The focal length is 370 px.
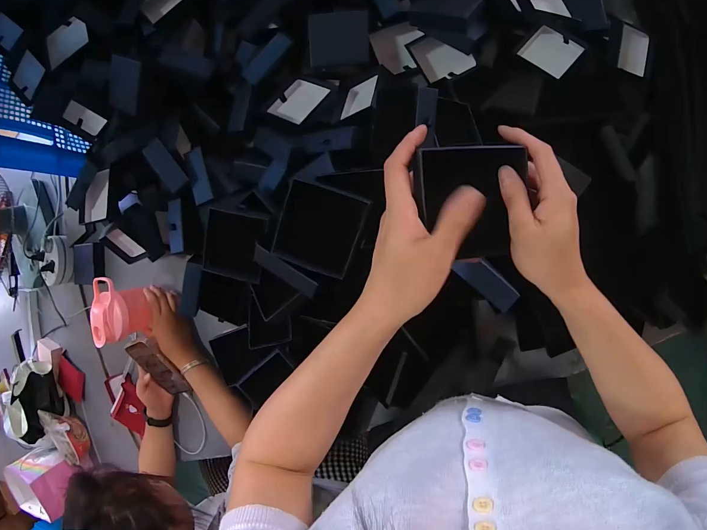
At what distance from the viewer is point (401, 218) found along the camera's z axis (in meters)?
0.26

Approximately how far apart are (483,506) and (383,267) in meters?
0.18

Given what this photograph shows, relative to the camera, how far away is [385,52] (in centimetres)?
52.3

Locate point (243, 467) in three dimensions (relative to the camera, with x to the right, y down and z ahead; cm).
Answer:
(-11.2, 18.2, 29.8)

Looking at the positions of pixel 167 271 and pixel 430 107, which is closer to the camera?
pixel 430 107

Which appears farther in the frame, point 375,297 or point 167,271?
point 167,271

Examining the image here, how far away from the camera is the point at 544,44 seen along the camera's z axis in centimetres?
45.7

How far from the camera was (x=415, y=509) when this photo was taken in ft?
0.60

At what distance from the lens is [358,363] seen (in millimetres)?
284

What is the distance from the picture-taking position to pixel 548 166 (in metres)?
0.25

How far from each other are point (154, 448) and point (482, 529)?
0.73m

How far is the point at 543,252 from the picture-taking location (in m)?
0.25

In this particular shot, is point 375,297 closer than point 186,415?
Yes

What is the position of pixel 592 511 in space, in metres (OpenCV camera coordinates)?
(0.131, 0.141, 0.143)

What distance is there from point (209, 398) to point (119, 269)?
1.151 ft

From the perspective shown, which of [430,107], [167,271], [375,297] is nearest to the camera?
[375,297]

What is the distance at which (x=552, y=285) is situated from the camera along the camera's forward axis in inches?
10.29

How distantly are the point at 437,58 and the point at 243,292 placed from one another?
49.5 centimetres

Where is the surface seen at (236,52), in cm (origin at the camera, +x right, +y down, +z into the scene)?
(-19.2, -32.0, 47.5)

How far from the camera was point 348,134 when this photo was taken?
45.4 cm

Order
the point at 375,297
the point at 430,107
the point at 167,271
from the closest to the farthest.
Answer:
the point at 375,297
the point at 430,107
the point at 167,271

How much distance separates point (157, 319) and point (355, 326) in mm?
485

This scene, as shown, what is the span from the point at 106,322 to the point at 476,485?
57.7 centimetres
